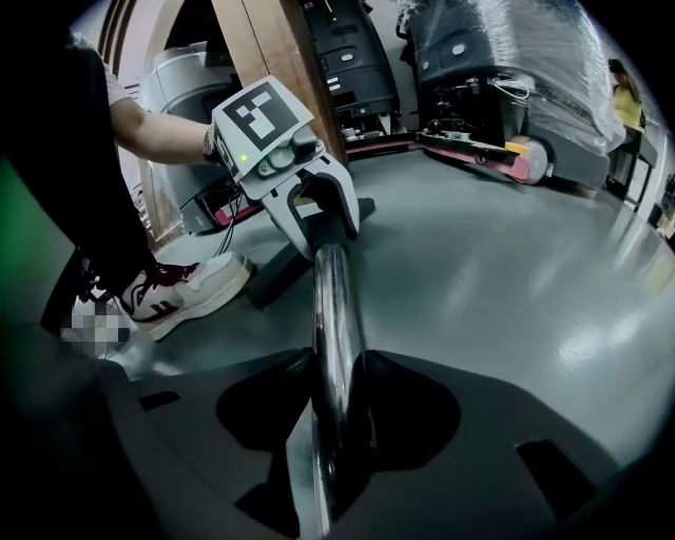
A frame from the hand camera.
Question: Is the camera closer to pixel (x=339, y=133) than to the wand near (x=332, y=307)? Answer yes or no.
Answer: No.

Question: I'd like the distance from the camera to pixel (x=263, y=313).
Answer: 18.8 centimeters.

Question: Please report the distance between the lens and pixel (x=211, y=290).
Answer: 19.8 centimeters.

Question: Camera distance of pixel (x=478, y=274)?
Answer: 15.0 centimeters.

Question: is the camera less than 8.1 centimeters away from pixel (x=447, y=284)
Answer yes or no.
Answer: No.

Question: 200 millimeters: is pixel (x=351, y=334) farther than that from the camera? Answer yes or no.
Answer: No.

